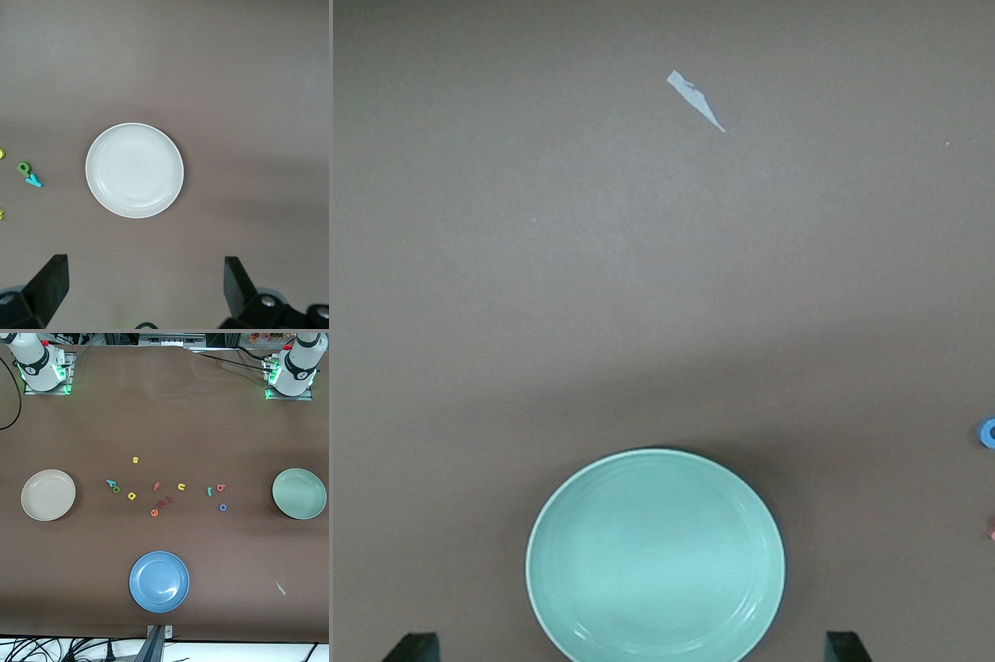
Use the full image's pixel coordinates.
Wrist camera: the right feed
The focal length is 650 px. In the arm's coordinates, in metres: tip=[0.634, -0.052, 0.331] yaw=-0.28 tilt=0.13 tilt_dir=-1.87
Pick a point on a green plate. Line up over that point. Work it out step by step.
Green plate: pixel (655, 567)
Going straight down, the gripper lands at: (661, 387)
Gap right in the image: about -0.009 m
Gap up in the image: about -0.144 m
Image right, in the arm's axes = (cos(yaw), sin(yaw)) = (cos(-0.28), sin(-0.28)) = (0.961, -0.276)
Image up, in the arm's axes = (-sin(yaw), cos(yaw)) = (0.276, 0.961)
Move = gap right * image right + gap up * image up = -0.009 * (0.961, -0.276) + (-0.144) * (0.276, 0.961) = (-0.048, -0.136) m
Target = tip + move = (0.634, -0.052) + (-0.048, -0.136) = (0.586, -0.188) m
Length of the move = sqrt((-0.048)^2 + (-0.136)^2) = 0.144 m
Lined up before the move (within 0.02 m)? 0.144 >= 0.02, so no
